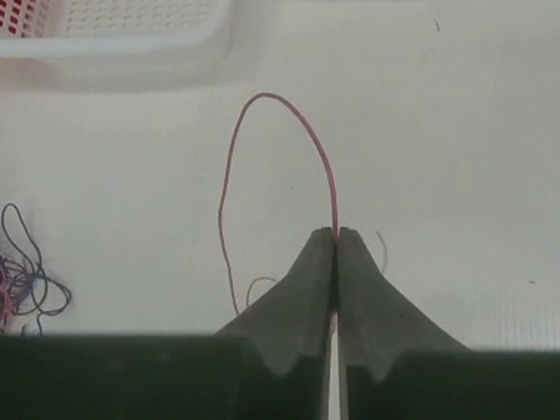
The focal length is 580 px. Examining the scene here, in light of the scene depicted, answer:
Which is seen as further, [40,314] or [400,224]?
[40,314]

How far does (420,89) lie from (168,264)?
0.275 meters

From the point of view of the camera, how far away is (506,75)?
48.7 centimetres

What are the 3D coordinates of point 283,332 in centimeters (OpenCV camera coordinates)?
(0.1, 1.7, 8.3)

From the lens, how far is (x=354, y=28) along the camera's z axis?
1.761 feet

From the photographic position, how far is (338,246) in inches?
5.20

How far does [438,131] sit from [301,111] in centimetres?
12.7

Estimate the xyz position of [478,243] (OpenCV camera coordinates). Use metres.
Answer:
(0.162, 0.027, 0.456)

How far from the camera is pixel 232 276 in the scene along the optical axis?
1.667 ft

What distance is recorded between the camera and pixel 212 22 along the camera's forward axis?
0.452 m

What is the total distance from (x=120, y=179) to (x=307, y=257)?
0.468 meters

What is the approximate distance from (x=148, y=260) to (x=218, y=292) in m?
0.074

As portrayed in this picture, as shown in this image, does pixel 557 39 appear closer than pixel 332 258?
No

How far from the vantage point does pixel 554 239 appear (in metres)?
0.441

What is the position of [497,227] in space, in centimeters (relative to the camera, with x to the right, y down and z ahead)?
(17.8, 1.4, 45.6)

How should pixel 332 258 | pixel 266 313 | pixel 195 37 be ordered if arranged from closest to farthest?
pixel 266 313 → pixel 332 258 → pixel 195 37

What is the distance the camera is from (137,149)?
1.847 feet

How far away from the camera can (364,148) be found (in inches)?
19.84

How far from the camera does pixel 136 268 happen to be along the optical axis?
53.2 cm

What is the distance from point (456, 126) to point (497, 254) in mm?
117

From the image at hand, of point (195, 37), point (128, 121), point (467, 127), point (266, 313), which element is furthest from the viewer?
point (128, 121)

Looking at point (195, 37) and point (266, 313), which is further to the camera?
point (195, 37)

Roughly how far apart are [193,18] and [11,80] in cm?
20.6
